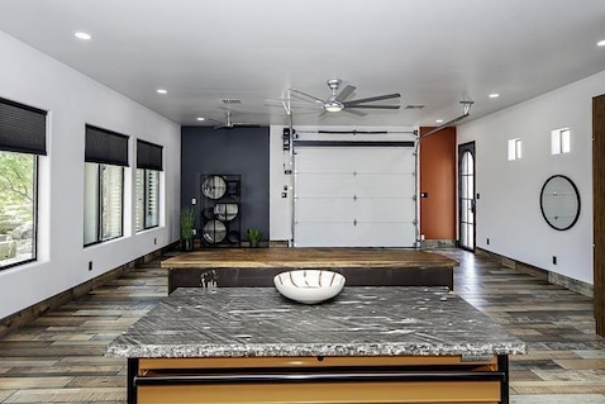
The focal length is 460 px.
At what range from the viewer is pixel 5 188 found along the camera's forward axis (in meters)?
4.29

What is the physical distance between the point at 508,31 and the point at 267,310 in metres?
3.19

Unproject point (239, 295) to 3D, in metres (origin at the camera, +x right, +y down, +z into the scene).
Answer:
(-0.30, 0.45, 2.25)

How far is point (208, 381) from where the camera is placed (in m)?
1.61

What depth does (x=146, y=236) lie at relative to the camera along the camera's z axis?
26.1 ft

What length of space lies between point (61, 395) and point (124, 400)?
0.45 meters

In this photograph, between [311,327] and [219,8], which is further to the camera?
[219,8]

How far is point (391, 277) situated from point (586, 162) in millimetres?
3213

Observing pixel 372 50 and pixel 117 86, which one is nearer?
pixel 372 50

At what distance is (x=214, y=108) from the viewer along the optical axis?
7.50 m

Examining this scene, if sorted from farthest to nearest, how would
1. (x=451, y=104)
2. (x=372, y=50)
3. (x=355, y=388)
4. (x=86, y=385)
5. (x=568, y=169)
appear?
(x=451, y=104)
(x=568, y=169)
(x=372, y=50)
(x=86, y=385)
(x=355, y=388)

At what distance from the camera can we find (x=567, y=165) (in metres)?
5.92

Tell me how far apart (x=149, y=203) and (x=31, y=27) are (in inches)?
190

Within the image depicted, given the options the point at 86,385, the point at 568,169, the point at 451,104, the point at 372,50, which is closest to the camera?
the point at 86,385

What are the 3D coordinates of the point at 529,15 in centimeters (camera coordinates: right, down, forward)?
(172, -141, 342)

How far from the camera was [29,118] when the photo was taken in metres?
4.42

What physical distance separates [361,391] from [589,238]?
5.07 meters

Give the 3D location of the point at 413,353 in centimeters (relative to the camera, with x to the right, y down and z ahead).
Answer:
(37, 51, 157)

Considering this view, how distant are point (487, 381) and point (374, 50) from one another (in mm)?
3341

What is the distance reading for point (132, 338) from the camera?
1.64 metres

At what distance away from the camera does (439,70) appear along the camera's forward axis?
5045 mm

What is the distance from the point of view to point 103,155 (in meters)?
6.06
